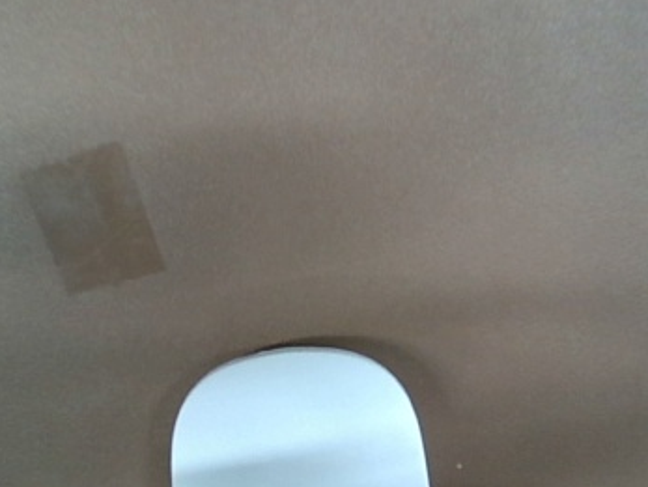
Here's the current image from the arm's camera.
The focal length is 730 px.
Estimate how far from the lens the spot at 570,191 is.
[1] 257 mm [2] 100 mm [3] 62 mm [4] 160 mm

4

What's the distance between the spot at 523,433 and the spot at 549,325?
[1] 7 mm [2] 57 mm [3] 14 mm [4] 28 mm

4

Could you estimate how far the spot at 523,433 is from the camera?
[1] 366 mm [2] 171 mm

2

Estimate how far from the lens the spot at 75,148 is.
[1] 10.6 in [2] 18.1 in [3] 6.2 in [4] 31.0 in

3

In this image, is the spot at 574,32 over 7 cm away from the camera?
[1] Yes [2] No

1

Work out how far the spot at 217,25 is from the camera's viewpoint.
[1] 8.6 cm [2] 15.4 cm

2

